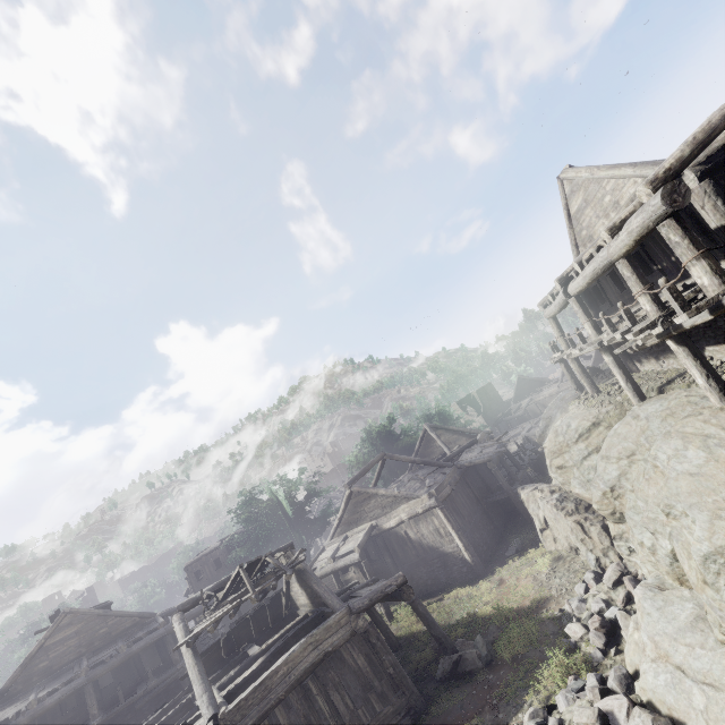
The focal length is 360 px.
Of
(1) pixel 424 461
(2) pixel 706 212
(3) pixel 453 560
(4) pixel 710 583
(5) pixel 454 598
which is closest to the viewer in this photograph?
(4) pixel 710 583

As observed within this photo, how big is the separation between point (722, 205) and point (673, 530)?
25.5ft

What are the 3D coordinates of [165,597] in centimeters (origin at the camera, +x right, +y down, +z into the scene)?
(-3690, 4413, 6806)

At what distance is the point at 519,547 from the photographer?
19234mm

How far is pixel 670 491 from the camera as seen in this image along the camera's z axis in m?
8.52

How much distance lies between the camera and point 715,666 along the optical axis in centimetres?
667

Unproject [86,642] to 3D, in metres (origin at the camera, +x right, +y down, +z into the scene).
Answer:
(-17.54, 17.83, 23.05)

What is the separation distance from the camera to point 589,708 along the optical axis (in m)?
7.62

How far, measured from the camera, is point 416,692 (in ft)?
38.9

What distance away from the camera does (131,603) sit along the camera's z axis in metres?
62.9

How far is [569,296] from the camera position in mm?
13891

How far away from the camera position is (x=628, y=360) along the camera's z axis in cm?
1697

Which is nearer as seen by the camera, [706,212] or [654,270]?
[706,212]

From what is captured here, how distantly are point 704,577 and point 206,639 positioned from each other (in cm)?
2968

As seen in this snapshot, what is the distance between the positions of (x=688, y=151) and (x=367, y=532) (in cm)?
2142

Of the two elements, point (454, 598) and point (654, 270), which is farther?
point (454, 598)

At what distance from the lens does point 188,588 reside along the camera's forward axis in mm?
38875

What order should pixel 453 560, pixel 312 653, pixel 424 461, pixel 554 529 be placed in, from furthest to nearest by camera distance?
pixel 424 461
pixel 453 560
pixel 554 529
pixel 312 653

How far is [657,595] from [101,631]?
30.8 meters

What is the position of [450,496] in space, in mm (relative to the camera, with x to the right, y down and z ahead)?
(5283, 8077, 21812)

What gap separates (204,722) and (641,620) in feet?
41.0

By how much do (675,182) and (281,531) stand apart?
3545 cm

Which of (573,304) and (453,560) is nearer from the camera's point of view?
(573,304)
